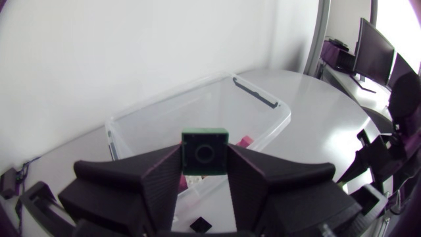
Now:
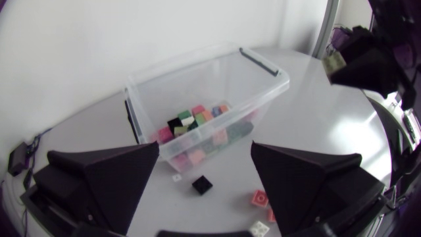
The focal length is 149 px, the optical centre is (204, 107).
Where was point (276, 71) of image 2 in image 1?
[275, 103]
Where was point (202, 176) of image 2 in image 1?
[200, 218]
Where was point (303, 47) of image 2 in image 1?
[293, 64]
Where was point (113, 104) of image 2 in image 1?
[99, 136]
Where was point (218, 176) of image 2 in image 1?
[217, 214]
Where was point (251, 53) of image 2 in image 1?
[246, 83]
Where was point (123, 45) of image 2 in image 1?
[107, 73]
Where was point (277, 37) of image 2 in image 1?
[268, 57]
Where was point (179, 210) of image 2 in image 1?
out of view
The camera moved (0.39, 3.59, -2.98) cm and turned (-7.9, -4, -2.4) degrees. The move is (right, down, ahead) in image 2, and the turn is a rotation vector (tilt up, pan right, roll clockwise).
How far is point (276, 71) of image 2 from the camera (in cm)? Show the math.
Same point in image 1: (275, 103)
Lens distortion: too large to triangulate
Estimated depth ≈ 27.6 cm
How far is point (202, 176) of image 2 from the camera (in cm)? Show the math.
Same point in image 1: (200, 218)
Lens distortion: too large to triangulate
Estimated depth ≈ 28.4 cm
